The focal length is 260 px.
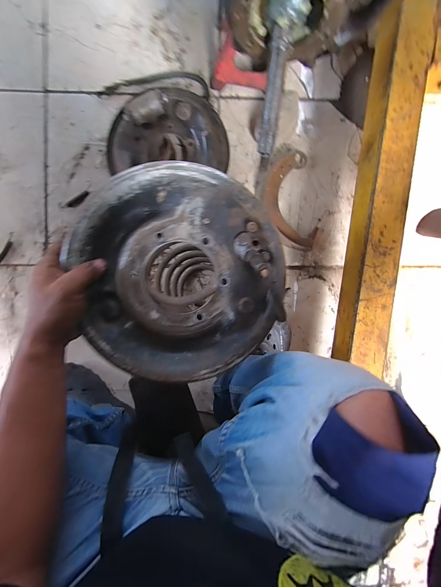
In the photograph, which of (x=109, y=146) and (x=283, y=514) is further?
(x=109, y=146)

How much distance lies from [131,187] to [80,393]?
466 mm

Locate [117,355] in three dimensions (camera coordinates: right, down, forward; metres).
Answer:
(-0.129, 0.078, 0.330)

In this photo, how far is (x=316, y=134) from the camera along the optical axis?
0.634 meters

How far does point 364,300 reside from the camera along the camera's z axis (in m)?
0.482

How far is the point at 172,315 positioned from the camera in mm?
340

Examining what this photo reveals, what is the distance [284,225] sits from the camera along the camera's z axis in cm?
61.3

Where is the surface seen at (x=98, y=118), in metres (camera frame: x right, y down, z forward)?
(-0.283, -0.406, 0.612)

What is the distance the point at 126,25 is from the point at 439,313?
3.269ft

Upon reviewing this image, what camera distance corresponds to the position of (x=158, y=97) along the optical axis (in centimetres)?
53.5

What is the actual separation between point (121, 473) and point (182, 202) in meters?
0.374

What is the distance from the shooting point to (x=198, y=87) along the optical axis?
0.619 meters

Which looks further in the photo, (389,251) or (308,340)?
(308,340)

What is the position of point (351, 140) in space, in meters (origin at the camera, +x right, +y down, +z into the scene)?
(0.318, -0.370, 0.639)

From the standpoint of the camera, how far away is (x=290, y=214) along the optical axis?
64.3cm

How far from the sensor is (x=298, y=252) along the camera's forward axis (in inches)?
25.10

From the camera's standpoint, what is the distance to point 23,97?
1.966 ft

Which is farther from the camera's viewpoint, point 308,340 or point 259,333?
point 308,340

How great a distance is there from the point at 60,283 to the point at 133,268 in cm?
8.0

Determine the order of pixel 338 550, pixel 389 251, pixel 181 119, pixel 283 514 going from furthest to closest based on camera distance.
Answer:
pixel 181 119 > pixel 389 251 > pixel 283 514 > pixel 338 550

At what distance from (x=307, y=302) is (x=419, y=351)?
12.10 inches

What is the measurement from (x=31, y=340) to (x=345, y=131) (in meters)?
0.758

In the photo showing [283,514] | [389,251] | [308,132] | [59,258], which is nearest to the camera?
[283,514]
